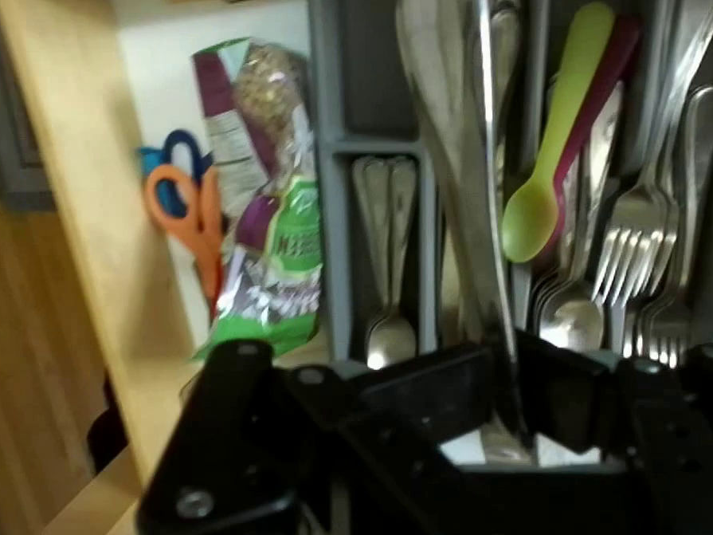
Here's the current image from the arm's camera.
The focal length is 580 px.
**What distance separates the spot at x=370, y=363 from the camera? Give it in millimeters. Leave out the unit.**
425

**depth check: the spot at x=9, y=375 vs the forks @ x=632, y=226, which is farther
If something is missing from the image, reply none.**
spot at x=9, y=375

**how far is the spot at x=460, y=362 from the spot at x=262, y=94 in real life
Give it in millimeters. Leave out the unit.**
256

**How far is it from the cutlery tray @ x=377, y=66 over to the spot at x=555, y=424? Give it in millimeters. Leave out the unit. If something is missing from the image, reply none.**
303

